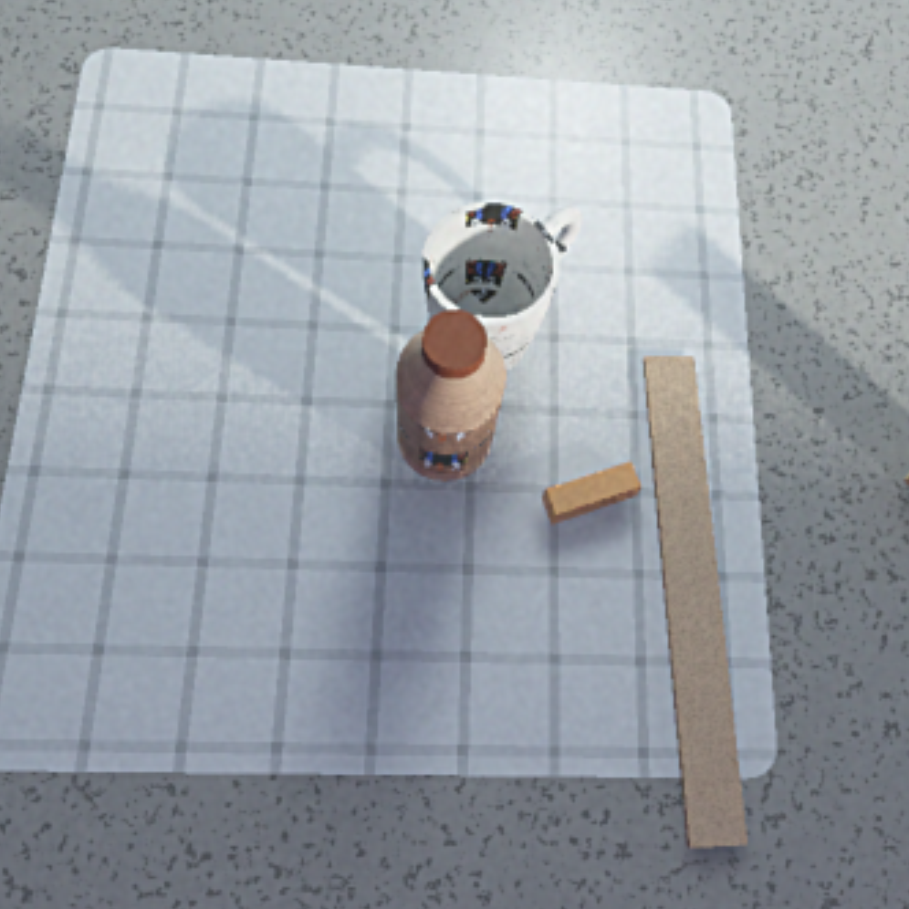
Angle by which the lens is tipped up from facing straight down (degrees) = 18
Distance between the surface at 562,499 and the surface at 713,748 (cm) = 15.2
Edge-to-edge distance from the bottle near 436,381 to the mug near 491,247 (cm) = 0.6
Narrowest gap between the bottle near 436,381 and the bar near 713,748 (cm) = 9.2
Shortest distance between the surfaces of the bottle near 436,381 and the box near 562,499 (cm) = 3.8
